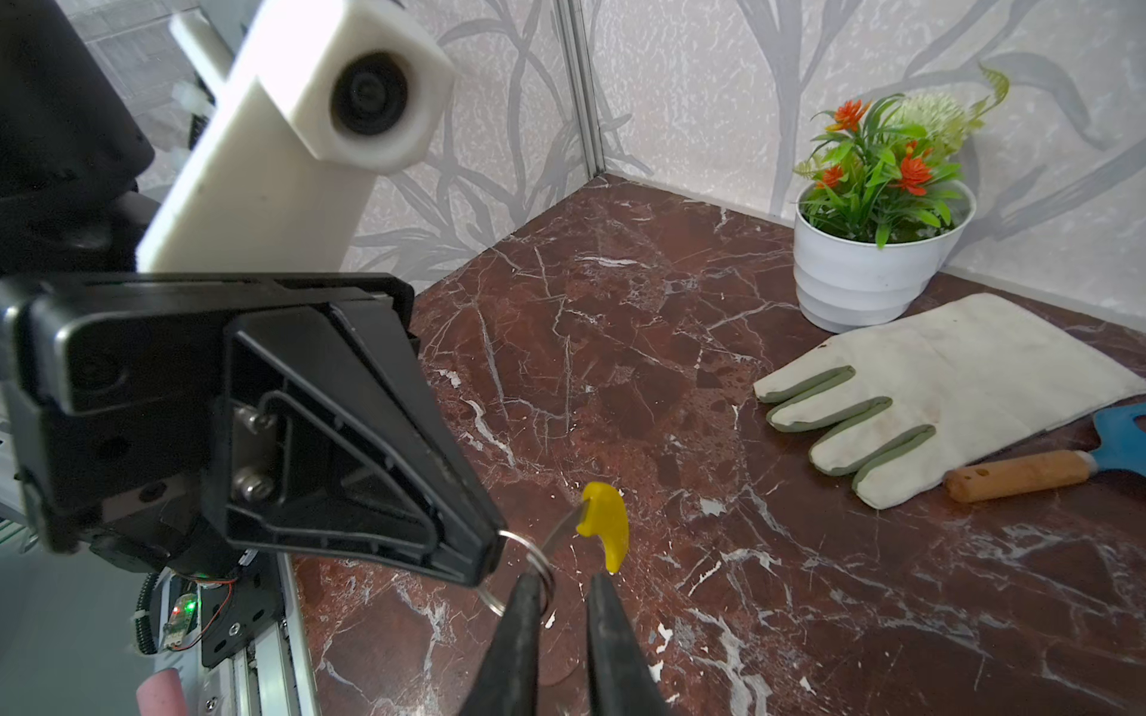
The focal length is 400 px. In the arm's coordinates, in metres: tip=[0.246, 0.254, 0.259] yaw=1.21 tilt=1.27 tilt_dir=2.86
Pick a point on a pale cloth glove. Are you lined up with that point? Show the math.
Pale cloth glove: at (945, 383)
Where the gripper would land, going straight down: below the image
Error right in the image ~ 0.291 m
Error up in the image ~ 0.198 m
Image right, in the arm's axes = (cos(yaw), sin(yaw)) = (cos(1.21), sin(1.21)) = (0.353, 0.936)
Image up, in the arm's axes = (-sin(yaw), cos(yaw)) = (-0.936, 0.353)
Move = error right * image right + error up * image up = 0.291 * (0.353, 0.936) + 0.198 * (-0.936, 0.353) = (-0.083, 0.342) m
New position = tip + move = (0.246, 0.254) + (-0.083, 0.342) = (0.163, 0.596) m
Length of the move = sqrt((-0.083)**2 + 0.342**2) = 0.352 m
Lined up (within 0.02 m)? 0.352 >= 0.02, so no
